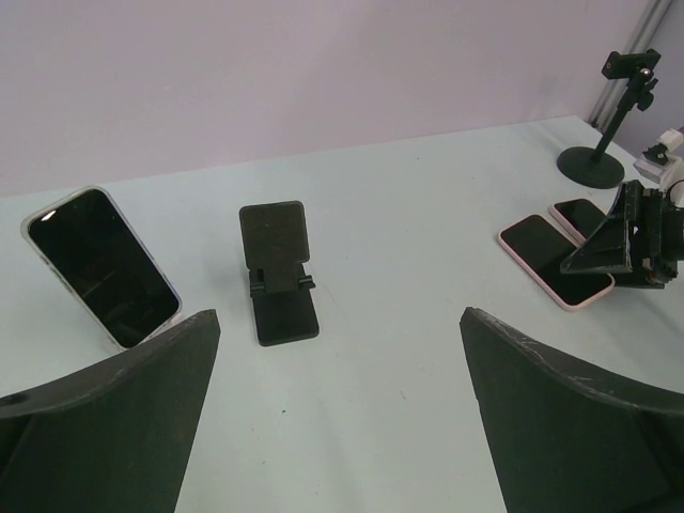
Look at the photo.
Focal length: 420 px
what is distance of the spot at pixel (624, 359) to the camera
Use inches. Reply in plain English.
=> Along the camera's viewing axis, the spot at pixel (624, 359) is 18.9 inches out.
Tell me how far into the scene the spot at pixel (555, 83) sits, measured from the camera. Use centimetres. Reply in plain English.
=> The distance between the lens and the spot at pixel (555, 83) is 81.0 centimetres.
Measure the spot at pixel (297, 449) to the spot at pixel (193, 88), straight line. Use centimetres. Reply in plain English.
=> The spot at pixel (297, 449) and the spot at pixel (193, 88) are 49.8 centimetres apart.
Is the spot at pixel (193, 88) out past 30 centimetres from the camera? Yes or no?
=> yes
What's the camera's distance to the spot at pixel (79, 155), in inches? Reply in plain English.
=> Measured from the camera, the spot at pixel (79, 155) is 23.8 inches away.
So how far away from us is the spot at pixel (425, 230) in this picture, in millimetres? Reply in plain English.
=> The distance between the lens and the spot at pixel (425, 230) is 613 millimetres.
